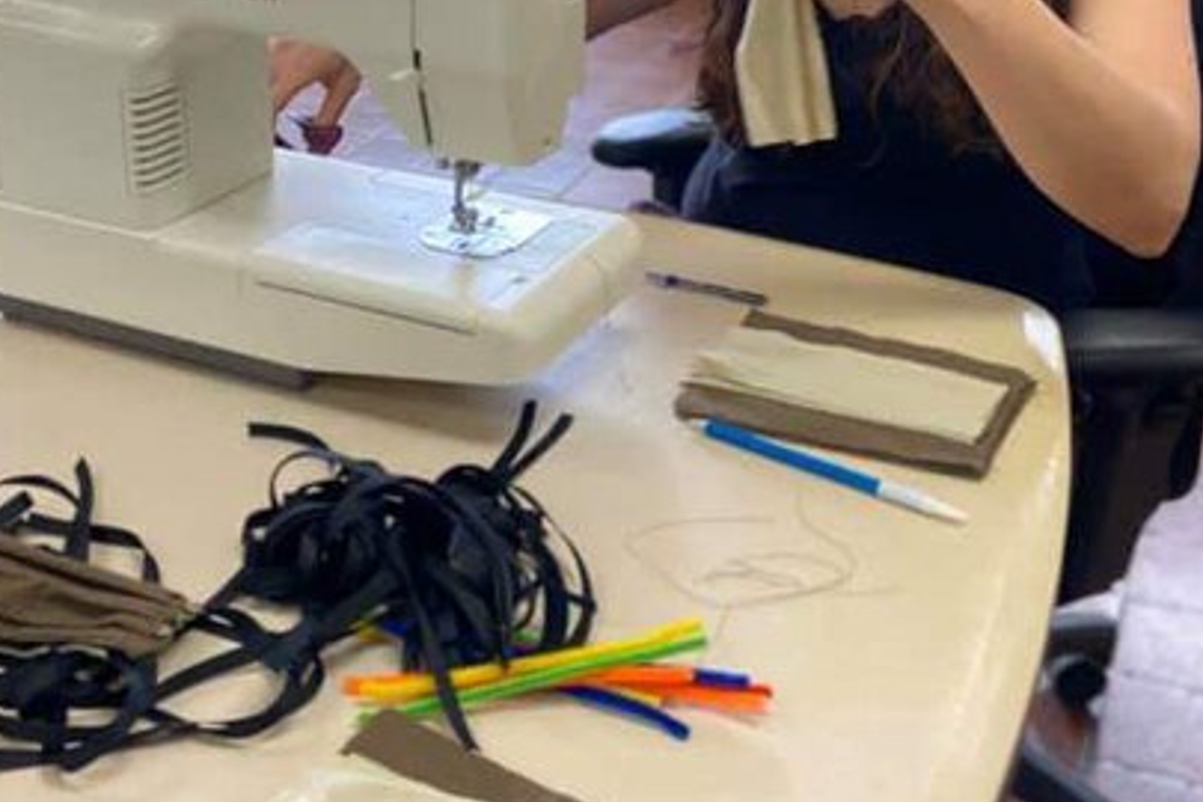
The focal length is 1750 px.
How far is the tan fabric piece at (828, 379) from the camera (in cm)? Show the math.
Endpoints: (701, 353), (996, 415)
Real span ≈ 18.6 cm
Apparent span = √((996 − 701)² + (415 − 353)²) = 301 px
Depth = focal length × real span ÷ apparent span = 1750 × 18.6 ÷ 301 = 108.1 cm
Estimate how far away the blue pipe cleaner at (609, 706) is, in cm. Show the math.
Endpoints: (551, 691), (688, 738)
Real span ≈ 6.8 cm
Apparent span = √((688 − 551)² + (738 − 691)²) = 145 px
Depth = focal length × real span ÷ apparent span = 1750 × 6.8 ÷ 145 = 82.1 cm
